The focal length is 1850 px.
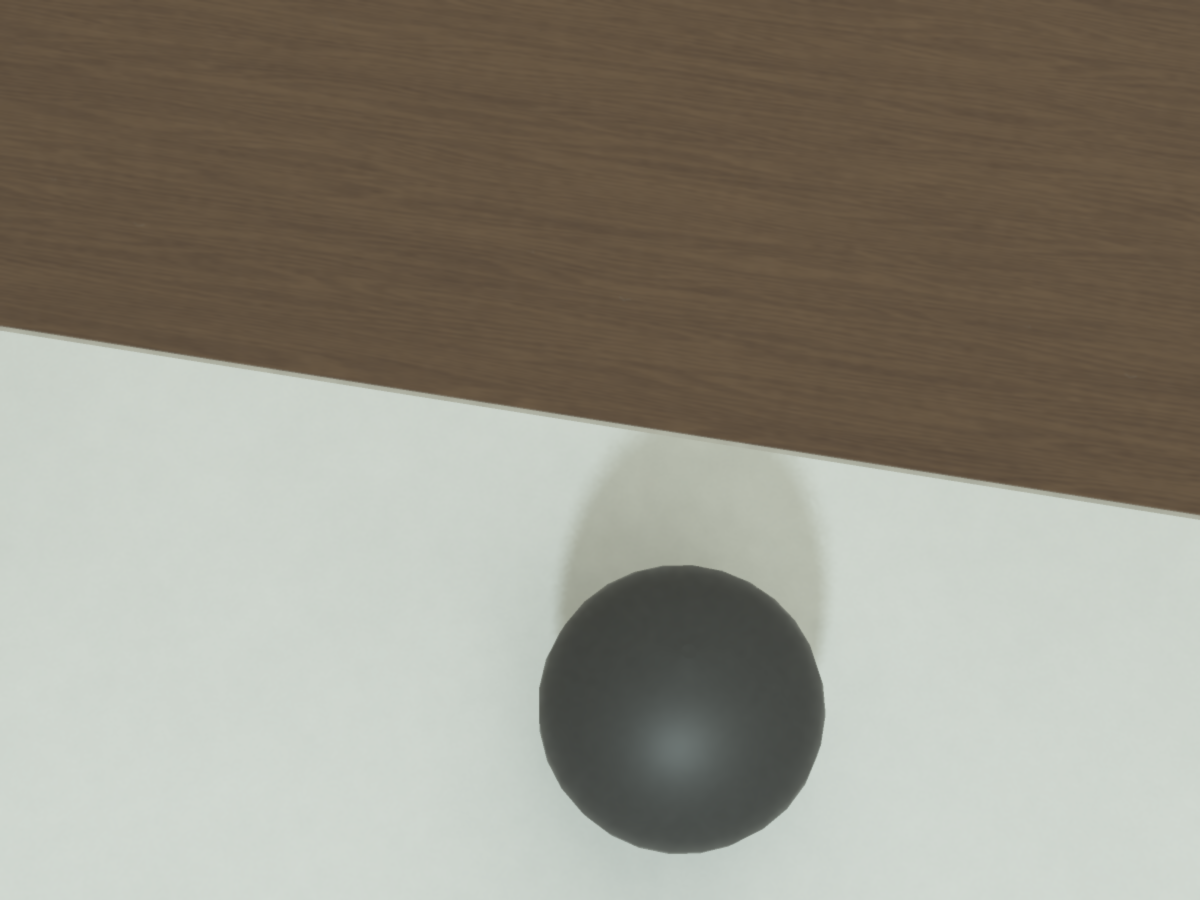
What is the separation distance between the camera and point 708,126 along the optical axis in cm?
120.9

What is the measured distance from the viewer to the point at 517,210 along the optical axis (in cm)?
117.4

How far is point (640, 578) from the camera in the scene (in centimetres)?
25.2

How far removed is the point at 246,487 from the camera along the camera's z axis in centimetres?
29.6

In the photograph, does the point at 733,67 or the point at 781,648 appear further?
the point at 733,67

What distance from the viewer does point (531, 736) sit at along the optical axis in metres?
0.276

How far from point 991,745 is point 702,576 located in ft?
0.190

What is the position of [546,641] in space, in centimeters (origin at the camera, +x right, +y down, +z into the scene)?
(-0.8, 2.9, 28.3)

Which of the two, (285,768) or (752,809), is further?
(285,768)

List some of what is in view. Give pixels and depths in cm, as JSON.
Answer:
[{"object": "ball", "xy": [681, 709], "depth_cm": 23.7}]

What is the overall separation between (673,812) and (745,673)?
0.021 meters

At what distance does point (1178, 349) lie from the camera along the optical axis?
1129mm

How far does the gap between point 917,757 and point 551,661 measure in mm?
61

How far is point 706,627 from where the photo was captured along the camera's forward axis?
242mm

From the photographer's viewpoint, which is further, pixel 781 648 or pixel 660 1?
pixel 660 1

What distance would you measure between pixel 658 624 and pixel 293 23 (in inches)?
42.27

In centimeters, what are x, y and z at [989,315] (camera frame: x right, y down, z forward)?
(24.0, -8.3, 113.9)

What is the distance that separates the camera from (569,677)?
0.246m
